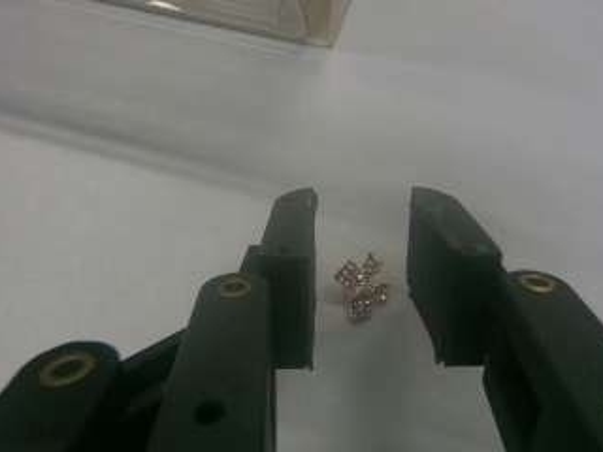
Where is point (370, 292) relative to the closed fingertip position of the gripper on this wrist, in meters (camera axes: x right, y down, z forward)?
(0.002, 0.012, 0.001)

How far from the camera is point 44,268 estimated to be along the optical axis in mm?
120

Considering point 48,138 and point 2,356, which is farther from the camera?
point 48,138

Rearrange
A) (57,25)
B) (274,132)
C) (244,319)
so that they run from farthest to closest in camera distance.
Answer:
(57,25), (274,132), (244,319)

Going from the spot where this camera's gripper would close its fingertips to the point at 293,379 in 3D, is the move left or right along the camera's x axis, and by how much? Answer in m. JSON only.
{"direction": "left", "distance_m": 0.020}

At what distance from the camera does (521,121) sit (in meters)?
0.141

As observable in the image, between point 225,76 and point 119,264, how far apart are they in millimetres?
78

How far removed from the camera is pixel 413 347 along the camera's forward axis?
10.6 centimetres

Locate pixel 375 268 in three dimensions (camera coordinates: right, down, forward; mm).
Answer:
(21, 12, 116)

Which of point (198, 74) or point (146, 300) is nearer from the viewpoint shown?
point (146, 300)

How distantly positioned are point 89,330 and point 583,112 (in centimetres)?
17.6

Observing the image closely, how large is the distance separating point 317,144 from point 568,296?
9.2 centimetres

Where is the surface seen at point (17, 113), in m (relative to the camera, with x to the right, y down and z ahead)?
(-0.097, -0.038, 0.147)

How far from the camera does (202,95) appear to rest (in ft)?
0.491

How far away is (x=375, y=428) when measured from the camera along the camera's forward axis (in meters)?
0.097

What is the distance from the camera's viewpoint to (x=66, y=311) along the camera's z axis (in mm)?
114

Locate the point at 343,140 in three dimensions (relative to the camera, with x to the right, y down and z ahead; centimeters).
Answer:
(1.5, -2.9, 13.9)

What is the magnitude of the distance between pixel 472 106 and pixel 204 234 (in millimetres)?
104

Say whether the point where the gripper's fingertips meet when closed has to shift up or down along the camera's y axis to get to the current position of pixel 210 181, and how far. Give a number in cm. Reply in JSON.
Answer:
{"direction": "up", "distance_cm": 2.0}

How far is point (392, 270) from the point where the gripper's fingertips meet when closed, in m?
0.012

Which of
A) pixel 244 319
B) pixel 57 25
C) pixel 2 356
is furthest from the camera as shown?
pixel 57 25

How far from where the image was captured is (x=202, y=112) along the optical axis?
0.146 metres

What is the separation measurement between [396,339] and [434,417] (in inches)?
0.80

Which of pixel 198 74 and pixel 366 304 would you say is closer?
pixel 366 304

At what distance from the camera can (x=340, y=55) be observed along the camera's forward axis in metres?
0.158

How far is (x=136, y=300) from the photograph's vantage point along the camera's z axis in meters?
0.114
